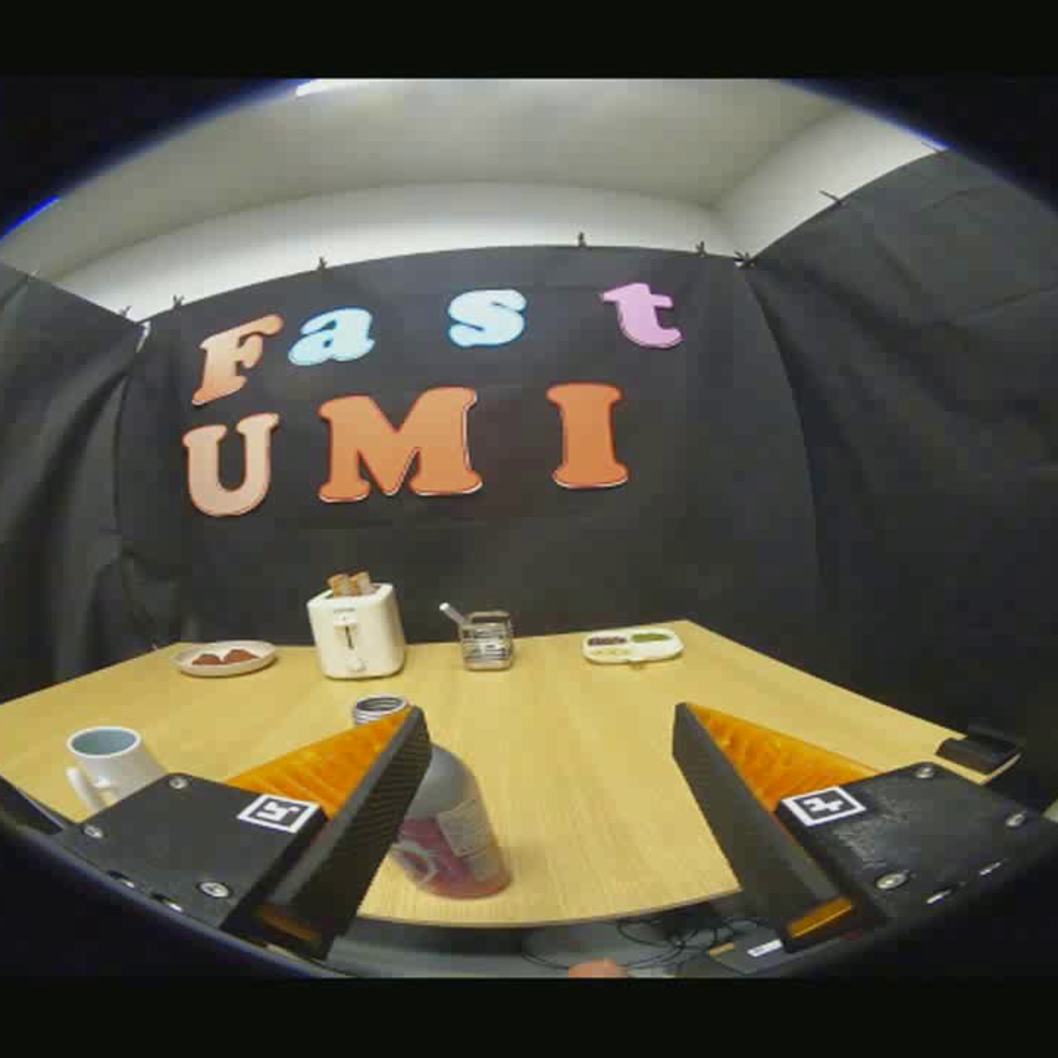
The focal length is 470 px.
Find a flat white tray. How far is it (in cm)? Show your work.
Position in the image: (632, 645)
Edges: (582, 646), (684, 646)
Size in the image = 684 - 582 = 102 px
Physical size ~ 17.1 cm
Distance = focal length * physical size / size in the image = 470 * 17.1 / 102 = 78.8 cm
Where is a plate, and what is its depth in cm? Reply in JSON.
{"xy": [225, 657], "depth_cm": 76.2}
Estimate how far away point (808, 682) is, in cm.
51.2
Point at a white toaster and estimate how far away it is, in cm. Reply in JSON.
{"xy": [356, 629], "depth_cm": 70.4}
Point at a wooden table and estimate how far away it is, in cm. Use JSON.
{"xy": [595, 779], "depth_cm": 37.8}
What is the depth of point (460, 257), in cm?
100.5
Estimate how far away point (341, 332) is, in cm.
98.9
